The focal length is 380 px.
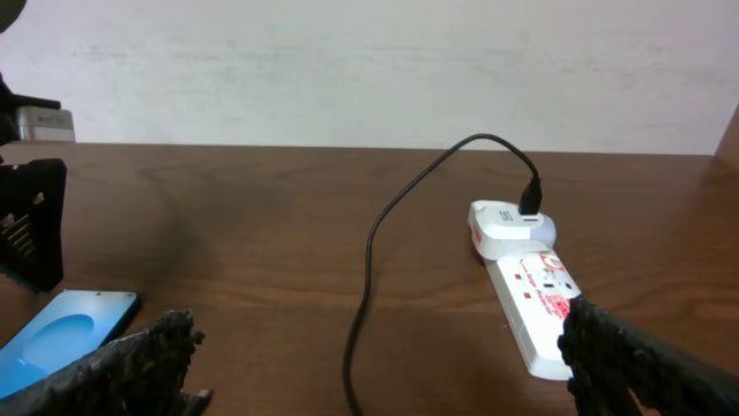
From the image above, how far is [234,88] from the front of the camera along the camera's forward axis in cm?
56.4

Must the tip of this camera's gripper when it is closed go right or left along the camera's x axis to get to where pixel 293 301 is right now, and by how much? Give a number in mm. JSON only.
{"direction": "left", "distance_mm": 63}

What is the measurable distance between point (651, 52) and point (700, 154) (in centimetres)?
20.8

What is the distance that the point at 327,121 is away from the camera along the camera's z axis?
588mm

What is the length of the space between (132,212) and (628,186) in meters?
0.643

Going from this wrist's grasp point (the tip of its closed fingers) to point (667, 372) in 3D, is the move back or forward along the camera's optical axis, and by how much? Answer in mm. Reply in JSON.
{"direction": "back", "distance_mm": 33}

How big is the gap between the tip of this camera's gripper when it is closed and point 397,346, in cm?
20.7

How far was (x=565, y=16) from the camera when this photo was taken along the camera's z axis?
0.505m

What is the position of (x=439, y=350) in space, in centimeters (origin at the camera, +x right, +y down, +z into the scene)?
(5.6, 11.0, 28.4)

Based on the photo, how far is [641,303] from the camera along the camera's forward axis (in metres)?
0.326

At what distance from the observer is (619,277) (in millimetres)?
354

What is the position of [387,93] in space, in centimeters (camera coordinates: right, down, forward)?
(3.2, -17.0, 56.2)

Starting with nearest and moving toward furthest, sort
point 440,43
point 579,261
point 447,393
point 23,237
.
point 23,237 < point 447,393 < point 579,261 < point 440,43

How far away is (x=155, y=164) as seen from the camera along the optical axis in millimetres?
553

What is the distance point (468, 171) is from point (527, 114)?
0.139 metres

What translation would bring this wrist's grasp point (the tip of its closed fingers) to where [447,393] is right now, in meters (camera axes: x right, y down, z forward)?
(0.056, 0.093, 0.159)

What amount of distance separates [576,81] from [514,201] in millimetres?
230

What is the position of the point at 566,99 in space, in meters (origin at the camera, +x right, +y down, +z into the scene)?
(0.303, -0.161, 0.563)

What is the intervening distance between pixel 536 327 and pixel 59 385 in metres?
0.278

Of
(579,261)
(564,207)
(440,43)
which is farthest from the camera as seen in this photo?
(440,43)

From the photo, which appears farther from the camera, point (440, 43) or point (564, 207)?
point (440, 43)

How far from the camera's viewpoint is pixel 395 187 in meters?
0.498

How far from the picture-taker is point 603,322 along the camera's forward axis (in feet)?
0.258

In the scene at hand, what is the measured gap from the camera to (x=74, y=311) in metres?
0.300

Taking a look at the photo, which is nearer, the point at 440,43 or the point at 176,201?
the point at 176,201

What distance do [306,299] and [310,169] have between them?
0.257m

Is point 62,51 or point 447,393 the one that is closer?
point 447,393
